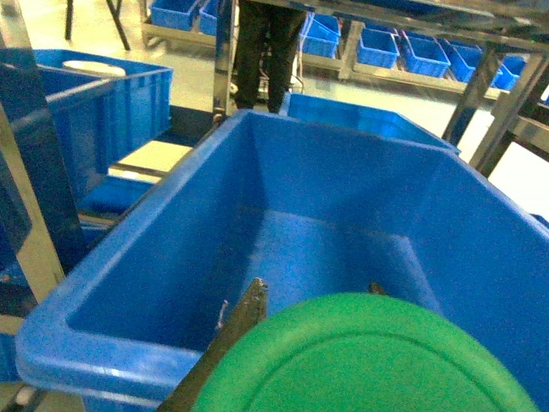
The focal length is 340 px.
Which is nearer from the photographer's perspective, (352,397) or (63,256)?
(352,397)

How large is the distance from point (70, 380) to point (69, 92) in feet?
1.46

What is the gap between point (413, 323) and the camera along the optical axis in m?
0.07

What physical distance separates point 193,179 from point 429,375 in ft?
0.88

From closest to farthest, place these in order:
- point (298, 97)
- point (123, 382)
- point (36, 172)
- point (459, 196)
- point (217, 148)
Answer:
1. point (123, 382)
2. point (36, 172)
3. point (217, 148)
4. point (459, 196)
5. point (298, 97)

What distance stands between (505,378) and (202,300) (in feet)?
1.22

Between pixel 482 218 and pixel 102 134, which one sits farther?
pixel 102 134

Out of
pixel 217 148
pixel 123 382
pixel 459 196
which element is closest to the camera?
pixel 123 382

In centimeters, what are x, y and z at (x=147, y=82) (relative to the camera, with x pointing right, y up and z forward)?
(-30.5, 30.0, 78.5)

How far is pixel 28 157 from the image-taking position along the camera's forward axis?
24.0 centimetres

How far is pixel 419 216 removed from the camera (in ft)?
1.92

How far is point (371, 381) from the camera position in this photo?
0.06m

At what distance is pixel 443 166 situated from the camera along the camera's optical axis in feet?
1.79

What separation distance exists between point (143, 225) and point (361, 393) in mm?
190

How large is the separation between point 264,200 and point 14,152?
1.345 ft

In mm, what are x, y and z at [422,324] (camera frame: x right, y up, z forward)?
(30, -23, 72)

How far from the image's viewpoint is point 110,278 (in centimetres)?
18.3

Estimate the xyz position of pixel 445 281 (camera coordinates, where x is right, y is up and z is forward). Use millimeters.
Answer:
(225, -94, 467)

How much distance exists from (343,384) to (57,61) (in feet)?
3.72

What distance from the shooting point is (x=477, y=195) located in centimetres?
43.8

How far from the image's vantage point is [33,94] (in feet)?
0.76

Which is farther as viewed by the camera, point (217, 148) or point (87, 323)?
point (217, 148)

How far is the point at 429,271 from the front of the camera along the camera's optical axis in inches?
20.36
